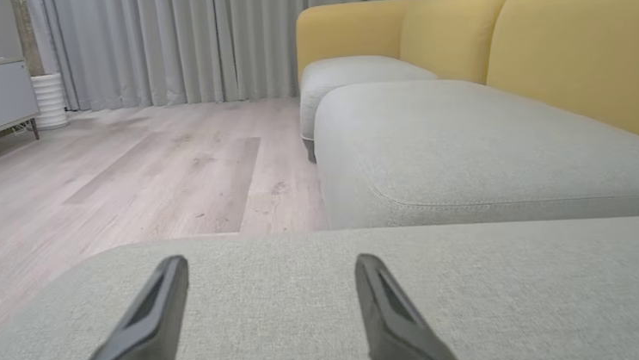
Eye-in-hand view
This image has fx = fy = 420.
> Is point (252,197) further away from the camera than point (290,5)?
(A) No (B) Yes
(A) No
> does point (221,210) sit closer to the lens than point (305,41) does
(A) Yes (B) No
(A) Yes
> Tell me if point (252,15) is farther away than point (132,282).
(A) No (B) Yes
(B) Yes
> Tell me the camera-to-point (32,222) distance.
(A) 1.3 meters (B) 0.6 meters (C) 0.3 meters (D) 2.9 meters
(A) 1.3 meters
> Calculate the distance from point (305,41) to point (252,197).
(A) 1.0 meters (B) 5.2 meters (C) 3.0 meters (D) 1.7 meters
(D) 1.7 meters
